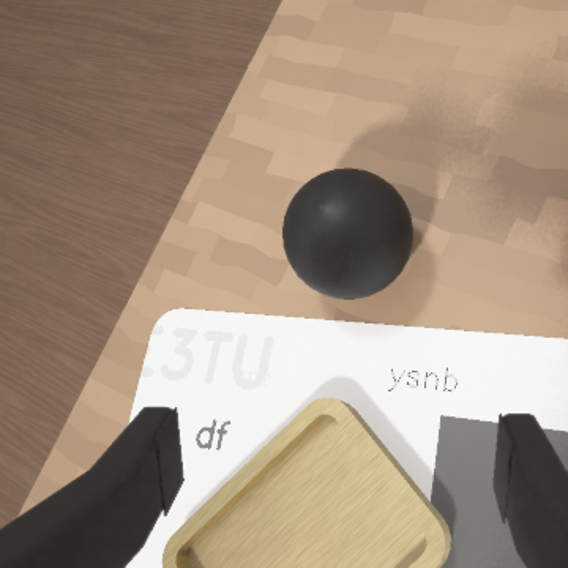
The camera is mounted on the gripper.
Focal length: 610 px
**Question:** sideways + vertical offset from gripper axis to the tray seen at (316, 505)
**Answer:** 1.6 centimeters left and 8.0 centimeters down

**Question:** Robot hand: nearer to the ball or to the spot at pixel (511, 26)?
**Answer:** the ball

**Question:** Find the depth of the tray seen at (316, 505).
**Answer:** 26.1 centimeters

